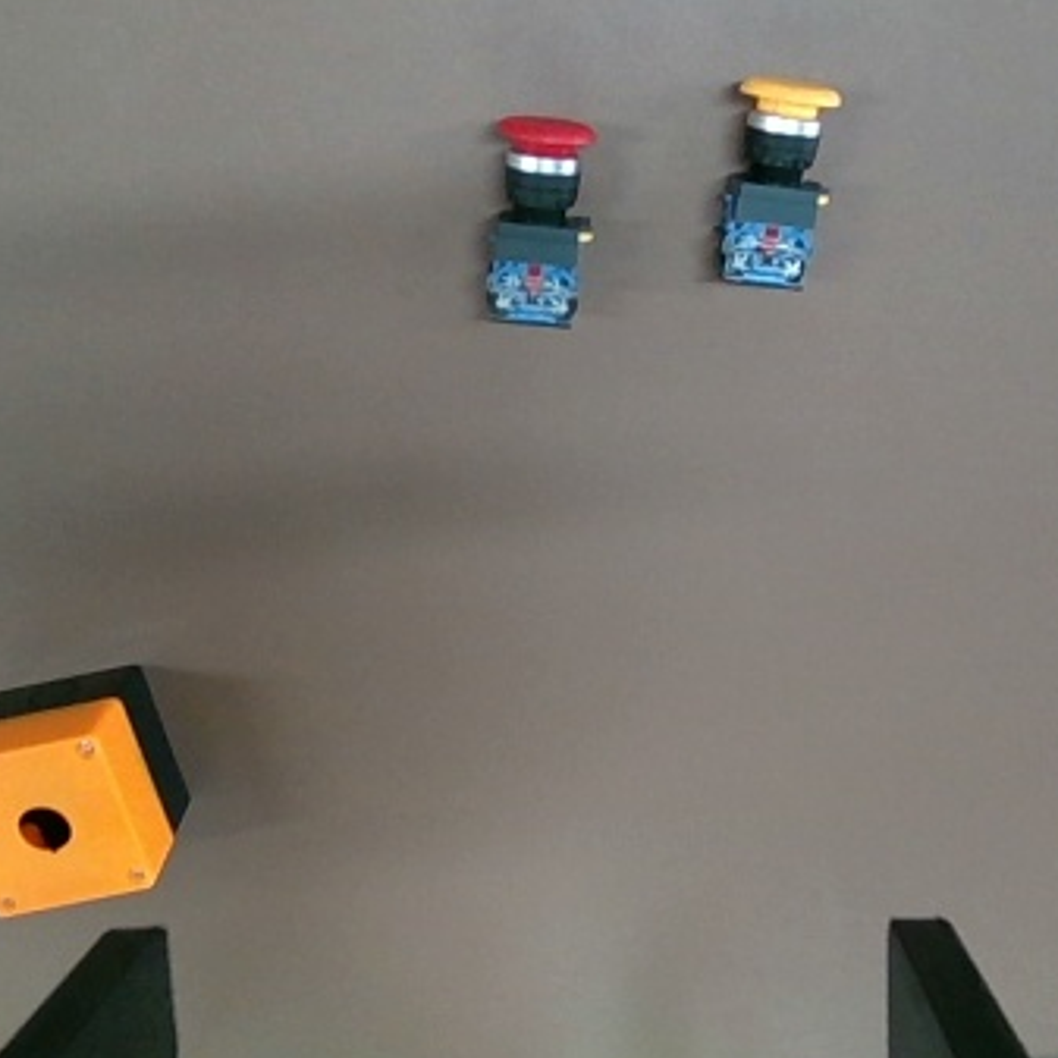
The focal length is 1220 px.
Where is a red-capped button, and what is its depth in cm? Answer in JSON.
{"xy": [550, 136], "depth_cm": 45.5}
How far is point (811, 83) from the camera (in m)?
0.48
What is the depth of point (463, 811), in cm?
58.7
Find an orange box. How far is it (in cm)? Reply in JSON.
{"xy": [61, 795], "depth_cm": 50.0}
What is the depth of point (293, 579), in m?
0.54
